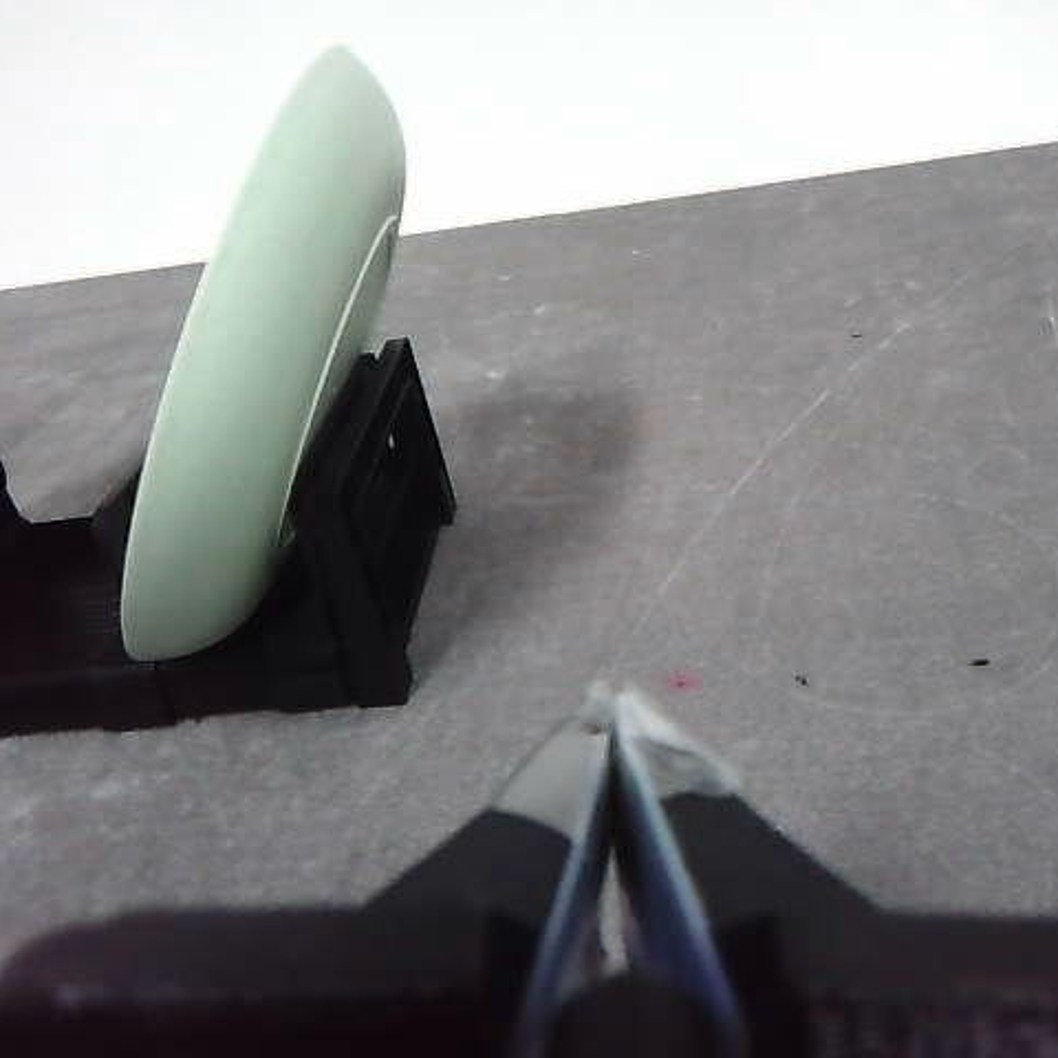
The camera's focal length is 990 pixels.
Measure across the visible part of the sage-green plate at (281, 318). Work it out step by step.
Actual size ~ 17.5 cm
Edge pixels: (140, 657), (380, 86)
Size in the image = sqrt((380 - 140)**2 + (657 - 86)**2) = 619 px
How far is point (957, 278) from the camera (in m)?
0.531
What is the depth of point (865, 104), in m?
0.693
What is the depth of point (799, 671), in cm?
30.6
